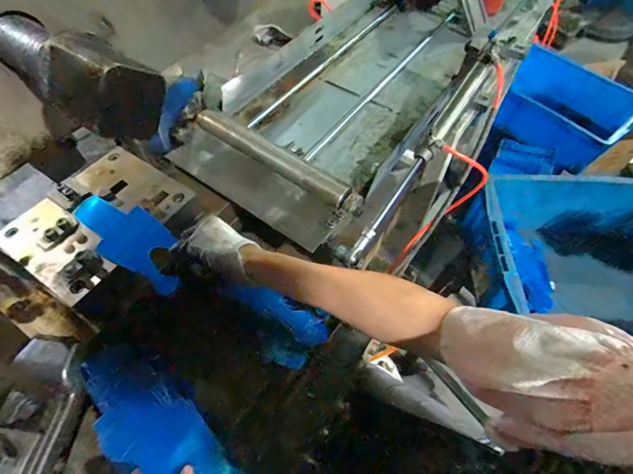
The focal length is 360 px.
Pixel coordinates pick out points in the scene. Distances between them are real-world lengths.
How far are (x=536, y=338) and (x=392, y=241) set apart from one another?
70.6 cm

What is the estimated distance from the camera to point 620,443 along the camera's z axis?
0.203 meters

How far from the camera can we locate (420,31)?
34.93 inches

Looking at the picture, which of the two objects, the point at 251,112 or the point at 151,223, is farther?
the point at 251,112

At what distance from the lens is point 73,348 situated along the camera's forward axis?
16.28 inches

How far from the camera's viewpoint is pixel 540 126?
127.3cm

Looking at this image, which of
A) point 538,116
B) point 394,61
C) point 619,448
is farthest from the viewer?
point 538,116

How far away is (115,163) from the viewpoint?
52.4 cm

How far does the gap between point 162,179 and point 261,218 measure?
0.148 m

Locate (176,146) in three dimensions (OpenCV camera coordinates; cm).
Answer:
(-22.6, -14.6, 58.5)

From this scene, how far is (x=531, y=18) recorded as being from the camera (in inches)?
38.21

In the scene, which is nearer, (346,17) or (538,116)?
(346,17)

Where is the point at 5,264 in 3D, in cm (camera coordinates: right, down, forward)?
(-38.8, 3.3, 45.8)

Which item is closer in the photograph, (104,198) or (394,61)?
(104,198)

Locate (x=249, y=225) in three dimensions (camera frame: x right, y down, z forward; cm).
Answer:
(-9.5, -1.7, 51.7)

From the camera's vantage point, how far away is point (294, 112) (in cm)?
69.3

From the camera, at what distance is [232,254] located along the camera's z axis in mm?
377

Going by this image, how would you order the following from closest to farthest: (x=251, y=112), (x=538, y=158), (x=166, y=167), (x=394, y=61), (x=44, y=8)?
(x=44, y=8) → (x=166, y=167) → (x=251, y=112) → (x=394, y=61) → (x=538, y=158)

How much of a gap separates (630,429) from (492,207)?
497mm

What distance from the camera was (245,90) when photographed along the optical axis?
65.6cm

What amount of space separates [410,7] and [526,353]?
91.5 centimetres

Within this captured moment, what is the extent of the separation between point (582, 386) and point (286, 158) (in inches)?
18.75
